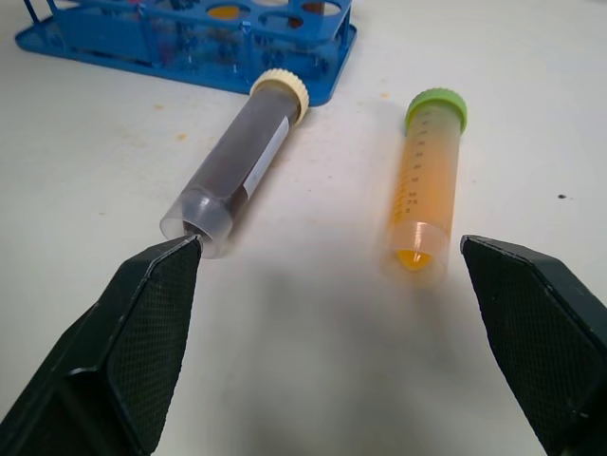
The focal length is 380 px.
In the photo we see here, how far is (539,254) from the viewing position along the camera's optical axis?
0.256 feet

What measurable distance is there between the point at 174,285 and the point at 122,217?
4.79 inches

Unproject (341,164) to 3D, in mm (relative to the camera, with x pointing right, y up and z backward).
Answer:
(24, 36, -219)

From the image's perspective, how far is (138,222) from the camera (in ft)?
0.600

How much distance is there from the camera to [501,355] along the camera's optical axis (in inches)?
3.21

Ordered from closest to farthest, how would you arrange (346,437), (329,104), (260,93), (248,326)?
(346,437)
(248,326)
(260,93)
(329,104)

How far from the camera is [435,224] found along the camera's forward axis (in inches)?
6.42

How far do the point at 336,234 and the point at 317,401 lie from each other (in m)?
0.080

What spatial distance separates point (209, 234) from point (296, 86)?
0.107 m

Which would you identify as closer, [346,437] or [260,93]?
[346,437]

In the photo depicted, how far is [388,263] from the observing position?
17.5cm

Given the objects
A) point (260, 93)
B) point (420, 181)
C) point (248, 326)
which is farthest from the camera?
point (260, 93)

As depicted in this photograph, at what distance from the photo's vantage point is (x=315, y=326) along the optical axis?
0.151 meters

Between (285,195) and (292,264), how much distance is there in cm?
4.5

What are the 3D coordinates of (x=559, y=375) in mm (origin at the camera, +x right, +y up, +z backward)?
(45, -26, -64)

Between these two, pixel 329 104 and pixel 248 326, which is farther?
pixel 329 104

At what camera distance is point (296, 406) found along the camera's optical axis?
13.0cm

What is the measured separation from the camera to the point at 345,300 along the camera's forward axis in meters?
0.160

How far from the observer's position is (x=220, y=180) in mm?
170

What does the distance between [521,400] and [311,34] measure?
0.222m

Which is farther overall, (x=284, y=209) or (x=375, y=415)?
(x=284, y=209)

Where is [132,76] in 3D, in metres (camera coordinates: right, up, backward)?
(-0.123, 0.110, -0.272)
